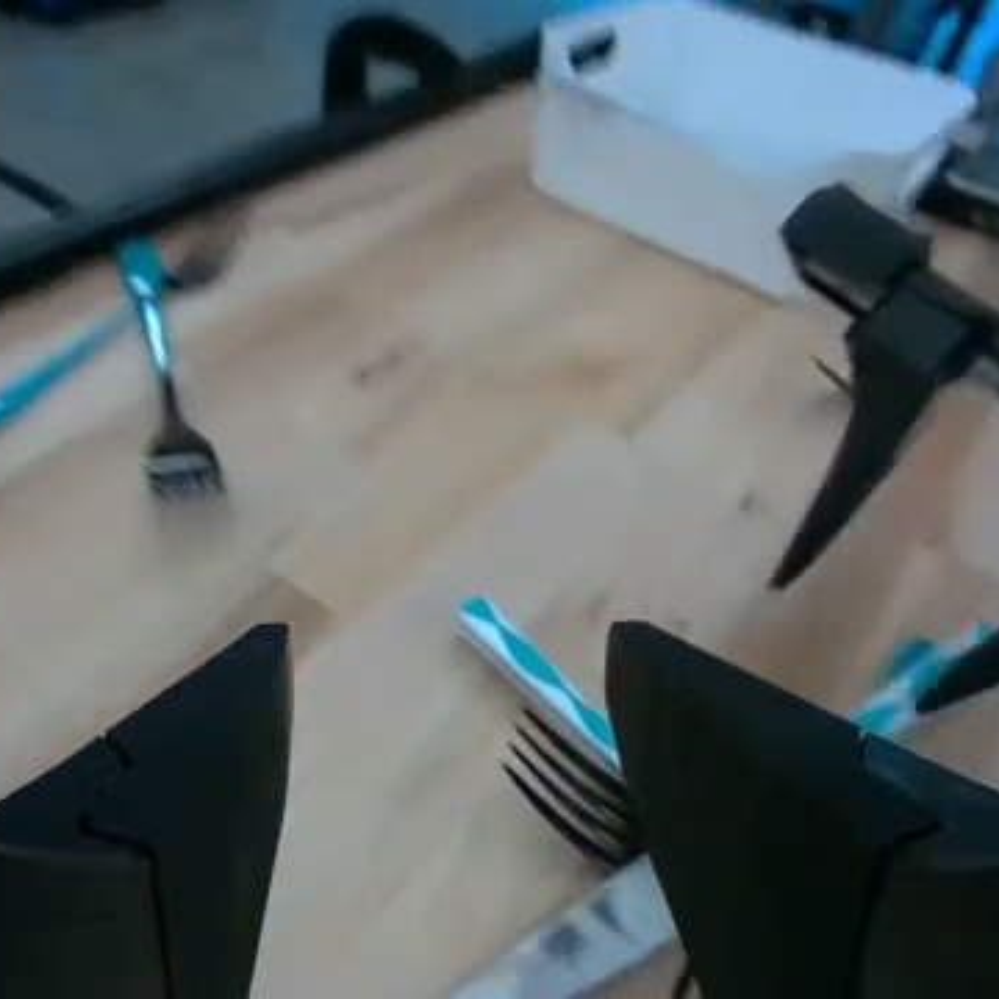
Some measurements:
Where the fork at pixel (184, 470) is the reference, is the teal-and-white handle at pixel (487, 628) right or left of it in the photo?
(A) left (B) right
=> B
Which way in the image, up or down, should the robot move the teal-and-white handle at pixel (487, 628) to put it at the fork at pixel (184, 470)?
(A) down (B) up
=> B
